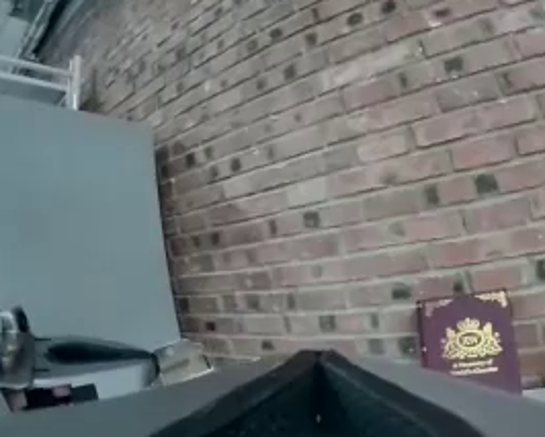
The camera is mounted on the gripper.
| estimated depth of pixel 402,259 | 57 cm |
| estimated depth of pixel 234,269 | 81 cm |
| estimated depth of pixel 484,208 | 48 cm |
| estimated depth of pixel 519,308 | 45 cm |
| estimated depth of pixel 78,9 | 145 cm |
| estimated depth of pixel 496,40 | 43 cm |
